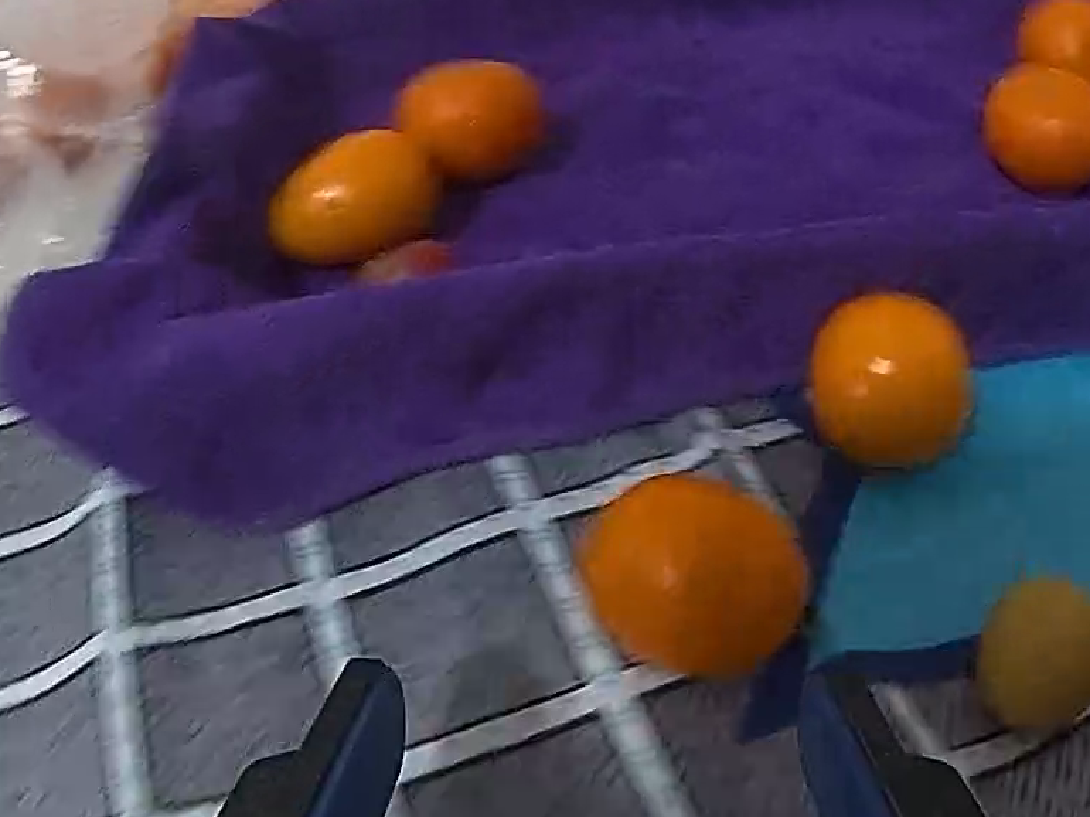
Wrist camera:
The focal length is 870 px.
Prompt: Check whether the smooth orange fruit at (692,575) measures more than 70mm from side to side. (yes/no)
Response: no

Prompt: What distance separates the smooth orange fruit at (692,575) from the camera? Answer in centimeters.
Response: 12.9

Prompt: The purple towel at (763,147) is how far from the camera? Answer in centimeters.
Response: 24.2

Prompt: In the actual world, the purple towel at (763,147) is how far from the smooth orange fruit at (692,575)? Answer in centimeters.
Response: 15.9

